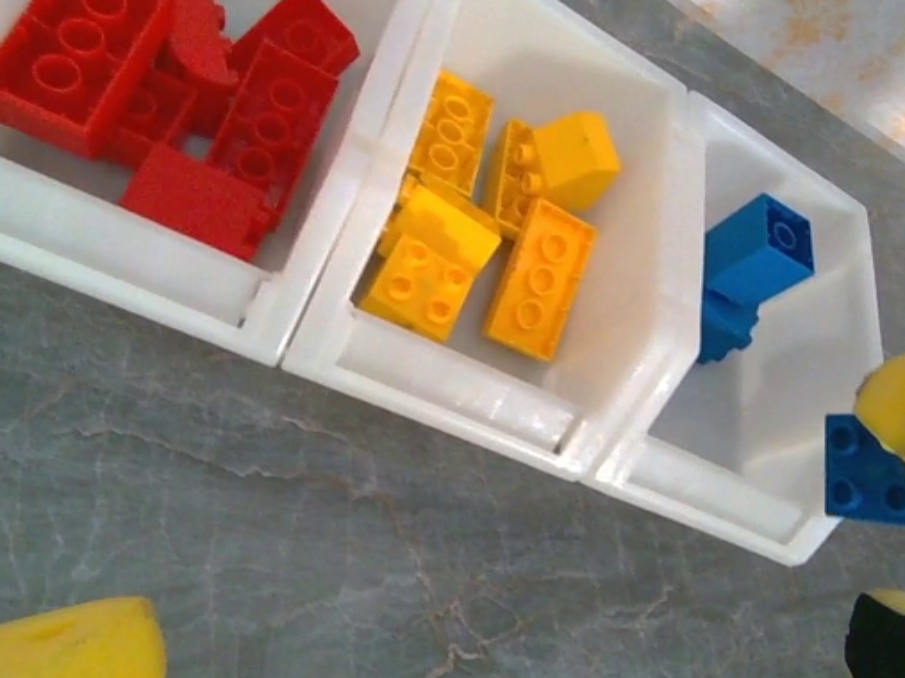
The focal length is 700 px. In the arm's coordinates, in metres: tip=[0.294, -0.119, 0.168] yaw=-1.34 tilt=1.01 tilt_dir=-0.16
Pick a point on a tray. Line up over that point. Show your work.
Tray: at (464, 409)
Going straight down, the gripper lands at: (242, 674)
Offset right in the picture ≈ 0.056 m
Offset up in the picture ≈ 0.086 m
Picture right, in the arm's axes = (cos(yaw), sin(yaw)) = (cos(-1.34), sin(-1.34)) = (0.229, -0.973)
Picture up, in the arm's axes = (-sin(yaw), cos(yaw)) = (0.973, 0.229)
Move = offset right * picture right + offset up * picture up = 0.056 * (0.229, -0.973) + 0.086 * (0.973, 0.229) = (0.097, -0.035) m
Target = tip + move = (0.294, -0.119) + (0.097, -0.035) = (0.391, -0.154) m
Length of the move = sqrt(0.097^2 + (-0.035)^2) = 0.103 m
Already lined up (within 0.02 m)? 0.103 >= 0.02, so no
